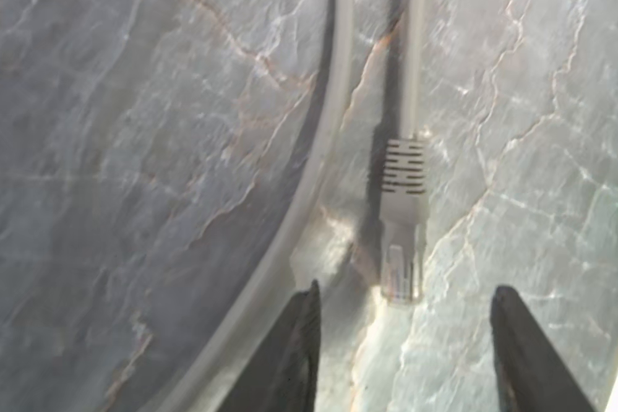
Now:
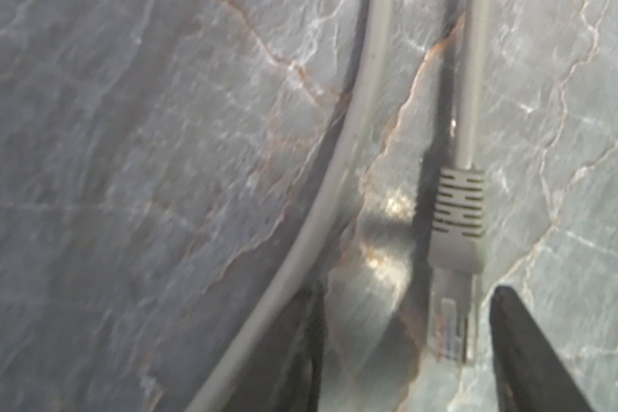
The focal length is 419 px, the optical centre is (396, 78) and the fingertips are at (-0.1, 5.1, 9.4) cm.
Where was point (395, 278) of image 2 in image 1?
[352, 233]
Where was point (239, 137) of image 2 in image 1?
[214, 117]
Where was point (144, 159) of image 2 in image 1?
[132, 136]
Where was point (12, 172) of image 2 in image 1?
[19, 148]
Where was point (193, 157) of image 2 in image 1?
[175, 134]
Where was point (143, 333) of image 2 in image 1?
[134, 285]
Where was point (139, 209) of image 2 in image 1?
[129, 178]
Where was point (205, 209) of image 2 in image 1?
[186, 178]
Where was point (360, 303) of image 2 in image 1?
[323, 257]
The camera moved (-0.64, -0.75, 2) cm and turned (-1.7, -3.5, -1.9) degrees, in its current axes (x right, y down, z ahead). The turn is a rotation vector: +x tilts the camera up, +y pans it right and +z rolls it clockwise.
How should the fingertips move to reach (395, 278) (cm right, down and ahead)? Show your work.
Same point in image 1: (352, 233)
Lens distortion: small
Without the rotation = (352, 233) rotated by (1.7, 3.5, 1.9) degrees = (373, 217)
Shift in y = 217 - 278 = -61 px
Pixels from centre = 217 - 78 = 139 px
Depth = (focal length * move down - pixels from centre * move ahead) / shift = (419 * (-0.75) - 139 * 2) / (-61) = (-314.25 - 278) / (-61) = -592.25 / (-61) = 9.7 cm
Right of the camera: about 0.0 cm
Down from the camera: about 4.3 cm
Offset = (right, down, depth) - fingertips = (0.0, 4.3, 9.7) - (-0.1, 5.1, 9.4) = (0.1, -0.8, 0.3) cm
Between the fingers? maybe
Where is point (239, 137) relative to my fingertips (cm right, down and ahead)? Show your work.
Same point in image 1: (214, 117)
Lens distortion: small
Without the rotation = (214, 117) rotated by (1.7, 3.5, 1.9) degrees = (243, 98)
Shift in y = 98 - 137 = -39 px
Pixels from centre = 98 - 78 = 20 px
Depth = (focal length * move down - pixels from centre * move ahead) / shift = (419 * (-0.75) - 20 * 2) / (-39) = (-314.25 - 40) / (-39) = -354.25 / (-39) = 9.1 cm
Right of the camera = (x - centre x) * depth / focal length = (239 - 396) * 9.1 / 419 = -3.4 cm
Down from the camera = (y - centre y) * depth / focal length = (137 - 78) * 9.1 / 419 = 1.3 cm
Offset = (right, down, depth) - fingertips = (-3.4, 1.3, 9.1) - (-0.1, 5.1, 9.4) = (-3.3, -3.8, -0.3) cm
Between the fingers? no
